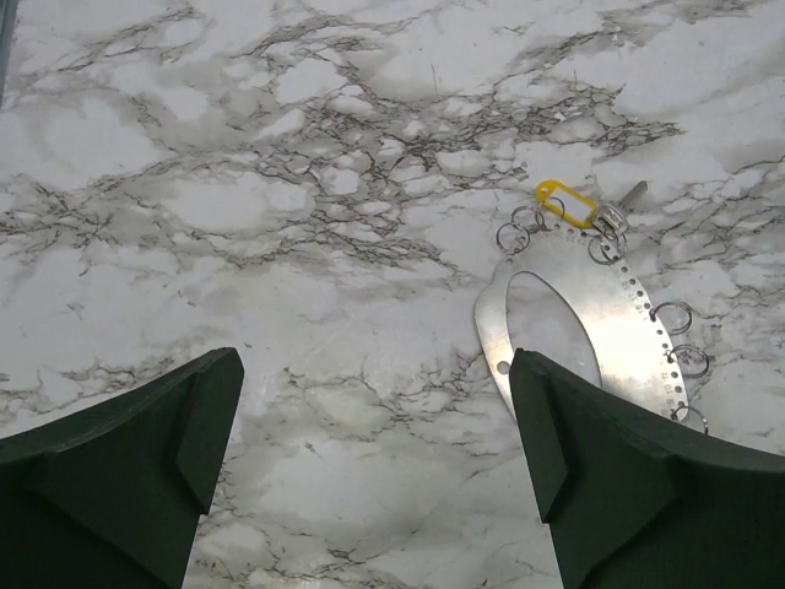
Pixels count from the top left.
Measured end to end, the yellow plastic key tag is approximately 0.045 m.
